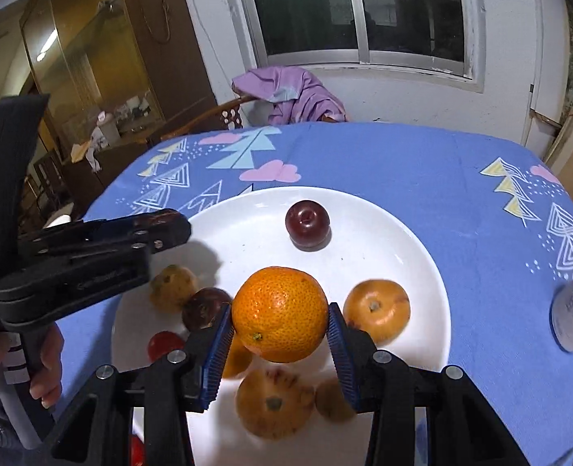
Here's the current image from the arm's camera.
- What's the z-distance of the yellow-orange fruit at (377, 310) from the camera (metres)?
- approx. 0.138 m
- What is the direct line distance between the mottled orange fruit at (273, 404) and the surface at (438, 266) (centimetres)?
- approx. 17.8 cm
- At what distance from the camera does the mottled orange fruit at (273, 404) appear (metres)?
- approx. 0.112 m
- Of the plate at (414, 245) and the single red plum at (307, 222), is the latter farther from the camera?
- yes
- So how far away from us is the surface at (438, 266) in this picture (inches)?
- approx. 7.7 in
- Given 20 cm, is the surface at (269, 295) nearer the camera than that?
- yes
